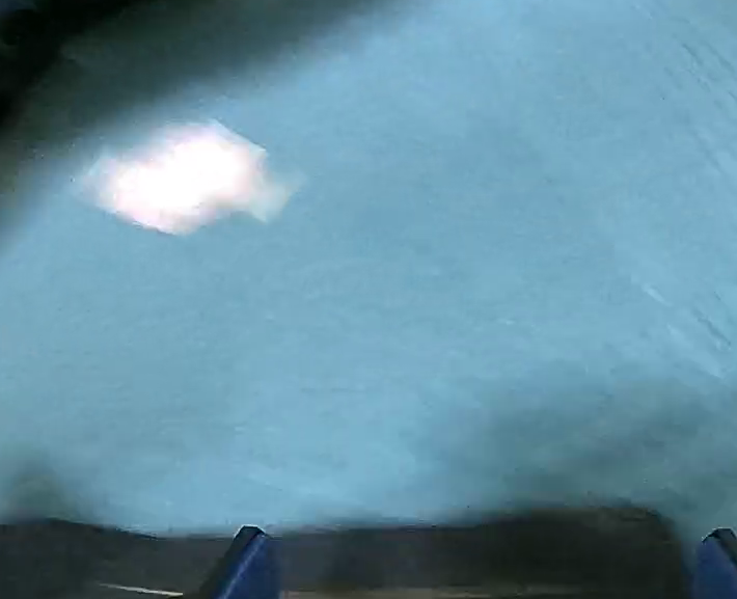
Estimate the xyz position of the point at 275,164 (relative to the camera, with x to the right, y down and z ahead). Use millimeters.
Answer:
(-43, -60, 283)

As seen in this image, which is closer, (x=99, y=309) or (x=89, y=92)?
(x=99, y=309)

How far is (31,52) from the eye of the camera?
41.3cm

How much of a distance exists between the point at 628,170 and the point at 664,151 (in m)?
0.014

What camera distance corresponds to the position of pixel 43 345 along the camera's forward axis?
30.3 centimetres

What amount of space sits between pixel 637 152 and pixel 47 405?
269 millimetres

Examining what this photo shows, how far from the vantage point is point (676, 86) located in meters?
0.199

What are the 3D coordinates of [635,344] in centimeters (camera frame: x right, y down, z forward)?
(6.9, 1.1, 15.6)

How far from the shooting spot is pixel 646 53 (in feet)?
0.705

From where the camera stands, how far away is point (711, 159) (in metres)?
0.175

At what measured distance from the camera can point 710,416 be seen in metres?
0.135

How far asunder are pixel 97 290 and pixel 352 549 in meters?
0.212

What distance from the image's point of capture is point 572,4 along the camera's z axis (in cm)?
25.3

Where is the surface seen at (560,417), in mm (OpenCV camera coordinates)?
(48, 30, 155)

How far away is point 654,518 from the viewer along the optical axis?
12.4 cm

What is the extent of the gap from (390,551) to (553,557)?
41 millimetres

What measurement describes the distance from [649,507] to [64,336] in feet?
0.900

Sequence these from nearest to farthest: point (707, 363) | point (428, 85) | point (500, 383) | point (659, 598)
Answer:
point (659, 598) → point (707, 363) → point (500, 383) → point (428, 85)

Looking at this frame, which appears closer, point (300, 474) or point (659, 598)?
point (659, 598)

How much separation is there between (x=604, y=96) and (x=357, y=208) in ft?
0.325

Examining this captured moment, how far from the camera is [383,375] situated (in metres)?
0.189

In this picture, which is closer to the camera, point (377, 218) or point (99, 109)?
point (377, 218)

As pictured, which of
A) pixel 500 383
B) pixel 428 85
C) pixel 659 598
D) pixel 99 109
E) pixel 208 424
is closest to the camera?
pixel 659 598
